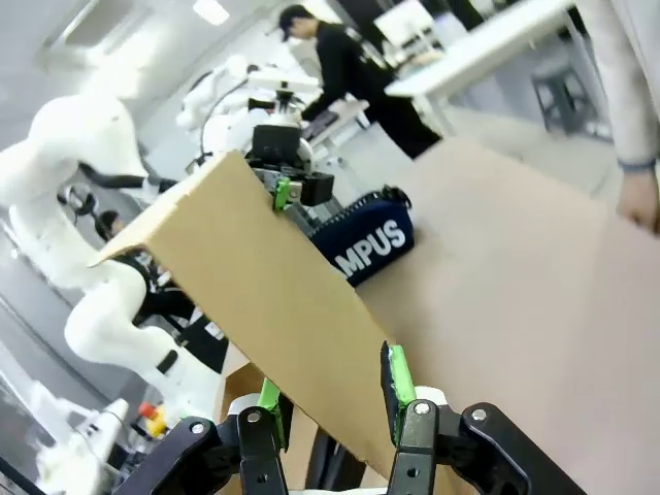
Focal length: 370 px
Between pixel (611, 98) and pixel (112, 468), which is at greater depth? -> pixel (112, 468)
Looking at this photo, what's the depth of pixel (561, 99)? I need it in centimeters. Round it. -> 193
Pixel (131, 91) vs pixel (604, 188): how much deeper into the scene is the first? I need it in centimeters. Round it. -> 226
the depth at pixel (459, 326)? I need it in centimeters. Round it. -> 37
What's the depth to pixel (411, 306)? I need it in centimeters. Round it. -> 45
